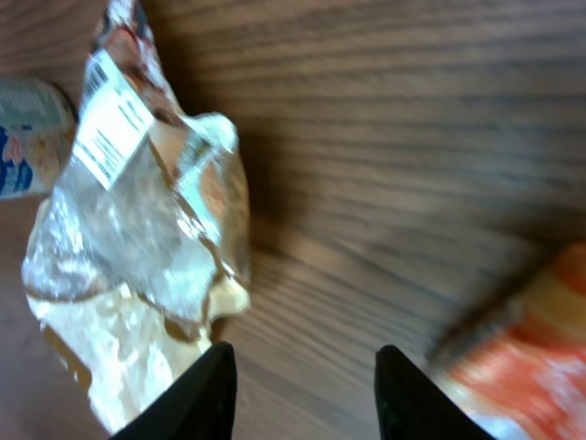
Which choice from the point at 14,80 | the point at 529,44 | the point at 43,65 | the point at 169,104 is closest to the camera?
the point at 529,44

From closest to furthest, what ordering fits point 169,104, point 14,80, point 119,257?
point 169,104
point 119,257
point 14,80

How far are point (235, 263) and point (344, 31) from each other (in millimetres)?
90

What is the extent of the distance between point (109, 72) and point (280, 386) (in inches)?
6.12

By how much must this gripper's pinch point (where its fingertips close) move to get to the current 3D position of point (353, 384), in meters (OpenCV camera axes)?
(0.021, 0.032, 0.065)

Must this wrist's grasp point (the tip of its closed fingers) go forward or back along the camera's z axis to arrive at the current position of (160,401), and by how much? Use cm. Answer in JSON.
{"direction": "back", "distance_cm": 2.8}

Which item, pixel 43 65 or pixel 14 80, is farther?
pixel 43 65

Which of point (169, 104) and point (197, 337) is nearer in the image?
point (169, 104)

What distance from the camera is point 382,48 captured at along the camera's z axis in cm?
12.7

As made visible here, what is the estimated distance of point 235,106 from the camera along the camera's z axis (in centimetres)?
16.6

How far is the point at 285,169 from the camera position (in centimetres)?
15.7

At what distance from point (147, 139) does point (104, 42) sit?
54 mm

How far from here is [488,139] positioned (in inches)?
4.51

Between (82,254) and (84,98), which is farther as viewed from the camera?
(82,254)

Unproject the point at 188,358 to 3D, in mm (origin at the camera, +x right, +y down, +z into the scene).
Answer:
(-52, 70, 203)

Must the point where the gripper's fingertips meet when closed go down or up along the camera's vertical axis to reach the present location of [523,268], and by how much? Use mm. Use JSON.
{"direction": "up", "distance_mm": 20}

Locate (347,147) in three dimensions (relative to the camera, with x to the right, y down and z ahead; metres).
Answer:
(0.020, -0.026, 0.141)

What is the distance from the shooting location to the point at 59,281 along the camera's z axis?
0.213 metres

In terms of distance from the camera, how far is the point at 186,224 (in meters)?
0.150

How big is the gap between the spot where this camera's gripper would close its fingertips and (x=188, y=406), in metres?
0.037

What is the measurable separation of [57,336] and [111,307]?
4.0 centimetres

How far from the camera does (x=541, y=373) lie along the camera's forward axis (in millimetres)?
95

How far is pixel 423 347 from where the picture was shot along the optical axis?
0.139m

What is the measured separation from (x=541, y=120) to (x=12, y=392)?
1.553 ft

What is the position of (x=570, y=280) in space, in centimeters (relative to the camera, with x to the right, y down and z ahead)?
(6.8, 1.5, 9.4)

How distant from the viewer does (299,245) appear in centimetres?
16.1

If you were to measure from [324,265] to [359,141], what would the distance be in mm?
50
